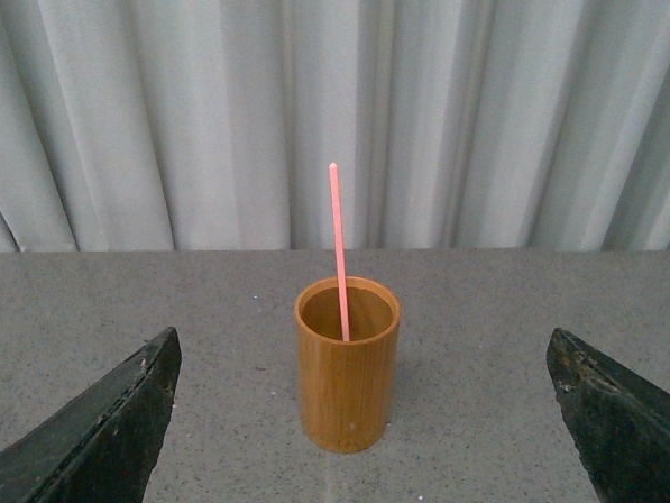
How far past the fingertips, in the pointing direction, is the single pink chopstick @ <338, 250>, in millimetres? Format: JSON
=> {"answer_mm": 246}
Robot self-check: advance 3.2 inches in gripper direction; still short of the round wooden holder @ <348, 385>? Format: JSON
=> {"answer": true}
